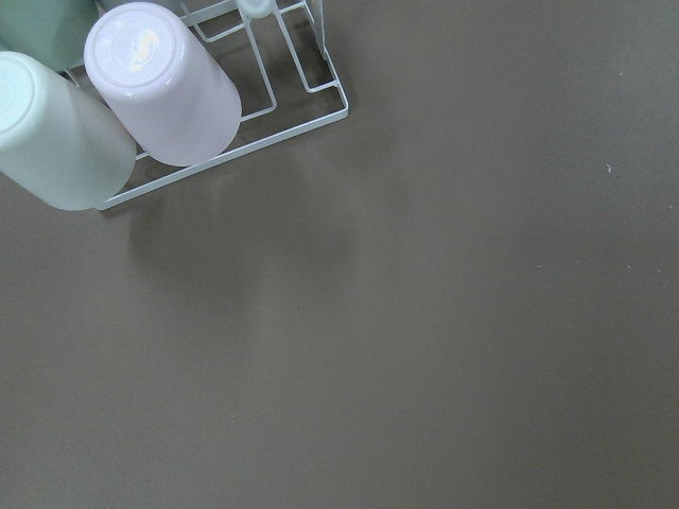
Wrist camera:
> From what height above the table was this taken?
40.5 centimetres
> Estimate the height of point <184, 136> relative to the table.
11.7 centimetres
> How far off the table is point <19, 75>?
16.3 centimetres
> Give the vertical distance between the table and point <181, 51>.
16.2 centimetres
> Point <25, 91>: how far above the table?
16.3 centimetres
